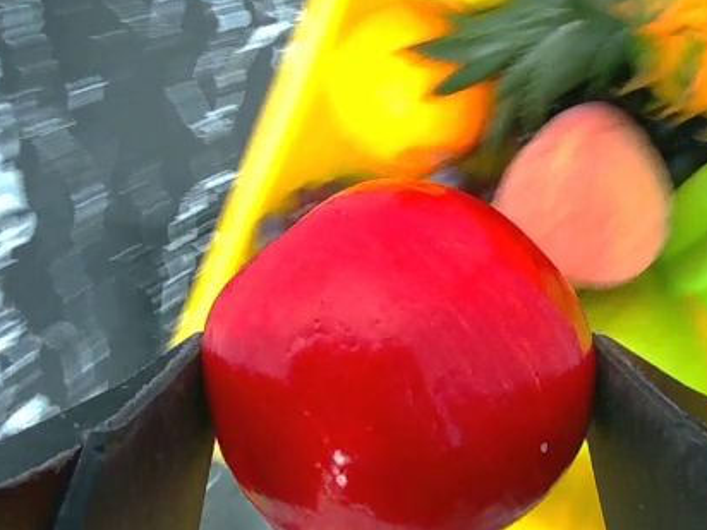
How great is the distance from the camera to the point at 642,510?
10.5 centimetres

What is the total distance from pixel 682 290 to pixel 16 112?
1.298 ft

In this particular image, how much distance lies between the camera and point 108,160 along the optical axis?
408 millimetres

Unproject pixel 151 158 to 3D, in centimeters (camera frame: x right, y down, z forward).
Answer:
(-11.6, -6.1, 39.8)

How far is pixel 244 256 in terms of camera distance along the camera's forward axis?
30.8cm

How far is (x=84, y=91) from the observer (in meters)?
0.416

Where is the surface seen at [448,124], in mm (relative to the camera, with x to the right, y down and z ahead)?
(40, -58, 276)

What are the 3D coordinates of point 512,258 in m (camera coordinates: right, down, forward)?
(0.029, -0.001, 0.122)

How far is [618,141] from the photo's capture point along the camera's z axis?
0.231 m

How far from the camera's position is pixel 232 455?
127mm

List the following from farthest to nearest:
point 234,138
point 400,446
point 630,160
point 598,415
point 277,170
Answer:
point 234,138 → point 277,170 → point 630,160 → point 598,415 → point 400,446

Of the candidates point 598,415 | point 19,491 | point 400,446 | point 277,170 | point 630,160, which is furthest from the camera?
point 277,170

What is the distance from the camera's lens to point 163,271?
1.285 feet

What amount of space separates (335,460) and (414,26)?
21.2 cm

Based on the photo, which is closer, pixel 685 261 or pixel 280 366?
pixel 280 366

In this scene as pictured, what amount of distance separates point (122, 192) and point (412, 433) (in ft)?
1.103

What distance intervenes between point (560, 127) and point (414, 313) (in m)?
0.158

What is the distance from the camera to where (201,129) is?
15.31 inches

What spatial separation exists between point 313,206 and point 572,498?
184 millimetres

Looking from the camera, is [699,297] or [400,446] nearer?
[400,446]

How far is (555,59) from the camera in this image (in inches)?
9.84
